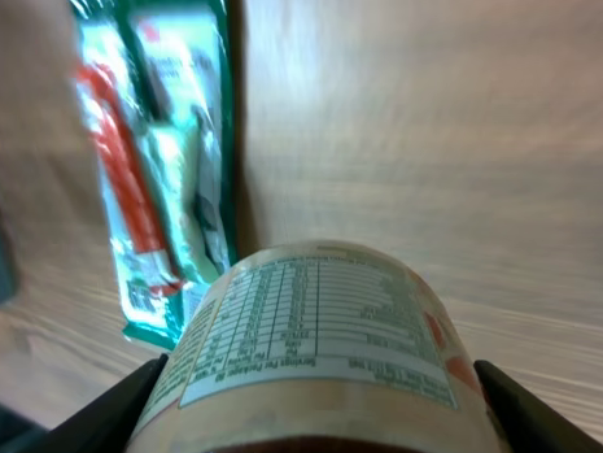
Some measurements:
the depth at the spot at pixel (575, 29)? 16.7 cm.
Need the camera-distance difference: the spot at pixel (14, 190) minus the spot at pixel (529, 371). 21.8 cm.
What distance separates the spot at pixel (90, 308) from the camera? 44.7 cm.
